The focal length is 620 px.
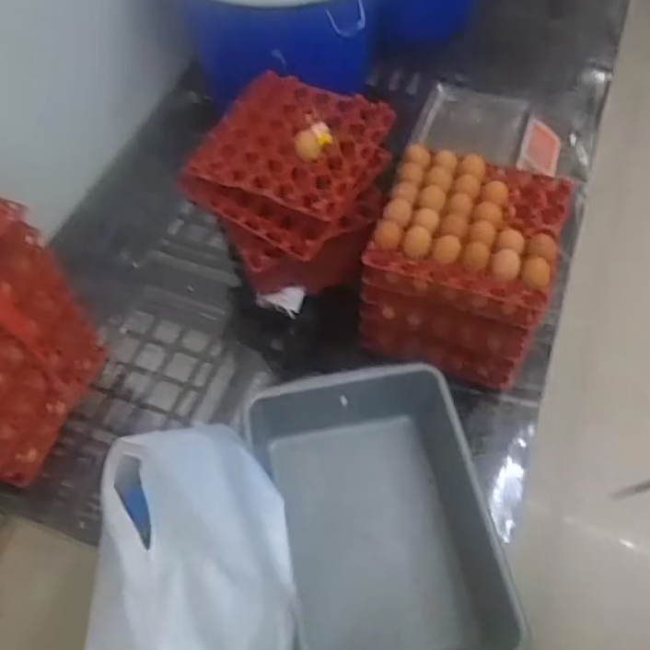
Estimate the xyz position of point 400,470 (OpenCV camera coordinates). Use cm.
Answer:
(13.9, 26.4, 112.2)

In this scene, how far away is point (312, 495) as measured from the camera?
3.537 feet

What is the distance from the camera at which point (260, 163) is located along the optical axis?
1.075 metres

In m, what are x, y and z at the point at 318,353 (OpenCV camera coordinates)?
(-0.015, 0.062, 1.360)

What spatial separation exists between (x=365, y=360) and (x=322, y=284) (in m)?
0.216

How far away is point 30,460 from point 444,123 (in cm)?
115.6

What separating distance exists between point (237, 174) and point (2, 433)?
0.567 m

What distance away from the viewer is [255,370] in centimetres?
141.9

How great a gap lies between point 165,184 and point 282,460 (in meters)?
0.807

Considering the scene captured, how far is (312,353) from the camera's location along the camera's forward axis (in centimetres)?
135.8

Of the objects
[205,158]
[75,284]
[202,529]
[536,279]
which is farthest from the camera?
[75,284]

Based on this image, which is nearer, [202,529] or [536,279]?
[202,529]

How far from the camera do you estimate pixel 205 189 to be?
1.080m

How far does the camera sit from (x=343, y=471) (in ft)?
3.605

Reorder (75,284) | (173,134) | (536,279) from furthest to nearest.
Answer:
(173,134), (75,284), (536,279)

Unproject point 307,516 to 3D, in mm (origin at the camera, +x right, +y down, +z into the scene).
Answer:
(-31, 332, 1068)

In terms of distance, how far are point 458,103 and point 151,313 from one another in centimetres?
87.9

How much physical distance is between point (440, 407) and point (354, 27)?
0.815 m

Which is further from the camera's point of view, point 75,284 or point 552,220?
point 75,284

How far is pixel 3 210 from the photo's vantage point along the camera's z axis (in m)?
0.788

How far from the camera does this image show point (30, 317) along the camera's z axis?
0.933 m

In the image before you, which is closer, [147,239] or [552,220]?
[552,220]

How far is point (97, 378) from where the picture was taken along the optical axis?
1.186 metres
